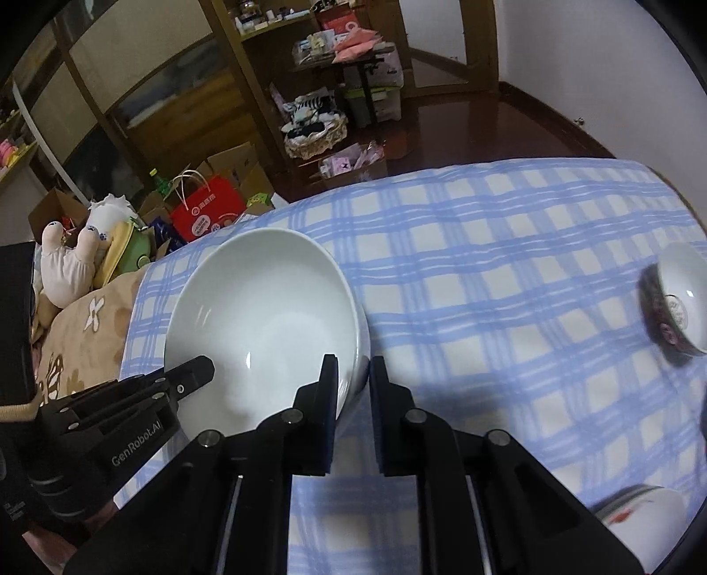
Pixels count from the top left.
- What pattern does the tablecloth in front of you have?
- It has a blue and white checked pattern.
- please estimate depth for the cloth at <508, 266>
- 20.5 cm
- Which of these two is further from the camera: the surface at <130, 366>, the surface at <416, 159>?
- the surface at <416, 159>
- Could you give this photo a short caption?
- A black gripper holds a white bowl by its rim over a table in a cluttered room.
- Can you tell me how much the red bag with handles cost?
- No, I can't tell what the red bag cost from this photo.
